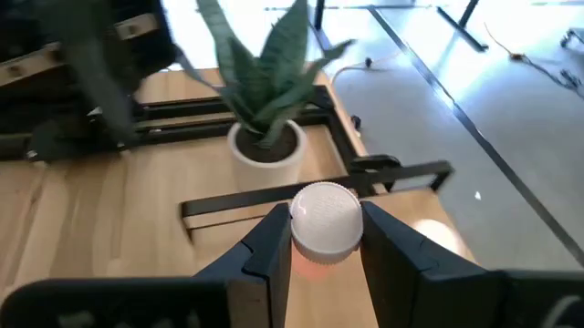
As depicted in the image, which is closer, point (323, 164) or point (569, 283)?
point (569, 283)

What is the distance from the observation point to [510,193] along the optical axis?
1.55 metres

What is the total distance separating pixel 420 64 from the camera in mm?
2274

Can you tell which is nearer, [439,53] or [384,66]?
[384,66]

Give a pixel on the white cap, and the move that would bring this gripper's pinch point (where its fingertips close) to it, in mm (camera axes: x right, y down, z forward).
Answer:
(325, 217), offset (-1, 0, -7)

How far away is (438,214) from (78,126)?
1.456 feet

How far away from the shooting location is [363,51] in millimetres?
2316

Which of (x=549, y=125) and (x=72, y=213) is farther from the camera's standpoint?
(x=549, y=125)

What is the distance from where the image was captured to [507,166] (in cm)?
167.3

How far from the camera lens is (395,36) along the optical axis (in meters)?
2.51

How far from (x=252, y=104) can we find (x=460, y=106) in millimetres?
2065

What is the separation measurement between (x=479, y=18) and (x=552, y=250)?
2397 millimetres

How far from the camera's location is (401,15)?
2.76 meters

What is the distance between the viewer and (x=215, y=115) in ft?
1.58

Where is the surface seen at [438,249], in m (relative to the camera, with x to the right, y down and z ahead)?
(0.033, 0.020, 0.070)

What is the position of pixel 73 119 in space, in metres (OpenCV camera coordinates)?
(-0.292, -0.059, 0.380)

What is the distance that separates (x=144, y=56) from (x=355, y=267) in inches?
7.73

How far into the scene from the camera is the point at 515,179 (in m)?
1.62
